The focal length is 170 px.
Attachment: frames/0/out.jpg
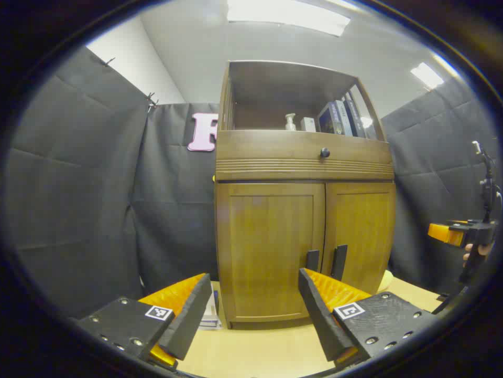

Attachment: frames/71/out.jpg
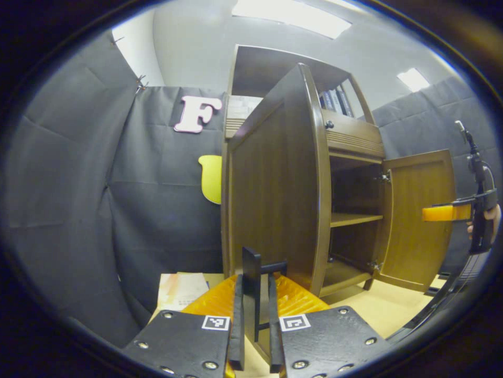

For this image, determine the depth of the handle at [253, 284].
10.9 cm
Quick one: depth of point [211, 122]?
95.4 cm
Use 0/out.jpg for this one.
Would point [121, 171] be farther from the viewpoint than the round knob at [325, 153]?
yep
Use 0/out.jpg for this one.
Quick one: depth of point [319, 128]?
74.2 cm
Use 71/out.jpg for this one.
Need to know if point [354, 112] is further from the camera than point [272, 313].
yep
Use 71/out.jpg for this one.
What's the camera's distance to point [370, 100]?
111.4 cm
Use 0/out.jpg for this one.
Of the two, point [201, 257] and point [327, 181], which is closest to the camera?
point [327, 181]
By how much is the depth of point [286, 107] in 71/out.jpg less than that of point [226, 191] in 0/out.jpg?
26.9 cm
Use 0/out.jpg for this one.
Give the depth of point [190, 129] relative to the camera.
99.9 cm
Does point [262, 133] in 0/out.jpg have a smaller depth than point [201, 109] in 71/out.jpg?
yep
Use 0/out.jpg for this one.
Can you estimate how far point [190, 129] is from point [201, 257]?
91.6 cm
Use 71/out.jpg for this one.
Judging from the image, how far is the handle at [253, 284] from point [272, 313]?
4.0 cm
